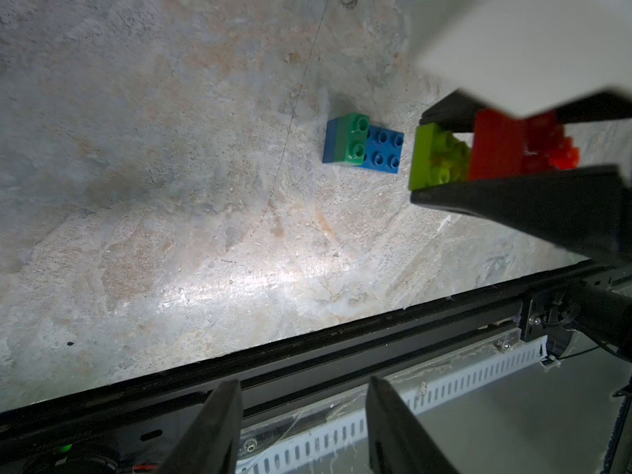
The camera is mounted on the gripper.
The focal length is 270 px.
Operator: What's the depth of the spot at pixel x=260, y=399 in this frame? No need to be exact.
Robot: 24 cm.
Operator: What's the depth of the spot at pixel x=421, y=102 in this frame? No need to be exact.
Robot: 25 cm.
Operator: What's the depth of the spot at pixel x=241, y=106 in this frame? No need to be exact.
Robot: 19 cm.
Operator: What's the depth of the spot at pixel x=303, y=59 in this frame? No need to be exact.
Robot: 20 cm.
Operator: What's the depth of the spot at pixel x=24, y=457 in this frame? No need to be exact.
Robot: 17 cm.
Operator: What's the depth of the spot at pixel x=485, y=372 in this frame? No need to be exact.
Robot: 37 cm.
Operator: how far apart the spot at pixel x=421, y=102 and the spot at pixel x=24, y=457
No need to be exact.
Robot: 40 cm.
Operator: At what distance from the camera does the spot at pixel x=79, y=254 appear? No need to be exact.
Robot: 17 cm.
